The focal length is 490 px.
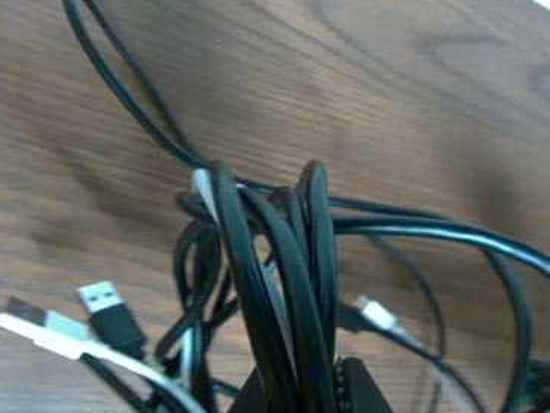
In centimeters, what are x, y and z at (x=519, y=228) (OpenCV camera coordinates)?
(20.8, 1.9, 40.1)

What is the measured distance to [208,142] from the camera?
0.971 feet

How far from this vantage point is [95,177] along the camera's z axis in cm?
26.6

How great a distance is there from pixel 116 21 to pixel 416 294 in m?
0.260

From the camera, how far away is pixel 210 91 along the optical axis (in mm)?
303

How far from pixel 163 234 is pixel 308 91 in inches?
5.46

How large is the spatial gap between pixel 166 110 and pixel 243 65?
6.1 cm

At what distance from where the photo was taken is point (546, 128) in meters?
0.442

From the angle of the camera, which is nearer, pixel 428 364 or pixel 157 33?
pixel 157 33

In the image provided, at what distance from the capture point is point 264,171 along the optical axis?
1.012ft

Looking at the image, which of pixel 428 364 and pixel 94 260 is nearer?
pixel 94 260

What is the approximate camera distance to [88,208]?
26.1cm

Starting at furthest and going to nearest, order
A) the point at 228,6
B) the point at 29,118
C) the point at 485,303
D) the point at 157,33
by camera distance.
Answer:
the point at 485,303 > the point at 228,6 > the point at 157,33 > the point at 29,118

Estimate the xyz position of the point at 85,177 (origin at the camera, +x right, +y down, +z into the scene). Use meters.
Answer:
(-0.099, -0.015, 0.263)

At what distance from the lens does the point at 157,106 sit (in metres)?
0.286

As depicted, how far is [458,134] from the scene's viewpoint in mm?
389

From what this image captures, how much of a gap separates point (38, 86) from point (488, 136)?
33.6 cm

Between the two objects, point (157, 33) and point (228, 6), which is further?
point (228, 6)

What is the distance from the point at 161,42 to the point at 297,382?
259 mm

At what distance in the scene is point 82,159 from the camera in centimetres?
26.4

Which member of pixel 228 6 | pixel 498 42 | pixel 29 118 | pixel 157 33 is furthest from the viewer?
pixel 498 42

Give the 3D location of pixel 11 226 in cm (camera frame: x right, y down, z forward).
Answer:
(-12.7, 1.0, 24.5)

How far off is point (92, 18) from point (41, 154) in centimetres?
8.3
